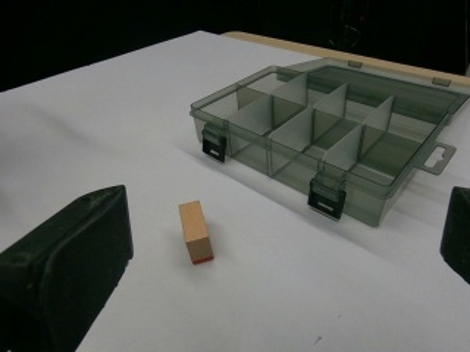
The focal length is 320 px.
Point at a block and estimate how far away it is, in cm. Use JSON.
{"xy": [194, 232], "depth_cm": 20.2}
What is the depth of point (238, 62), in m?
0.505
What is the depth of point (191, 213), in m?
0.216
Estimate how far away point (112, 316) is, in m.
0.187
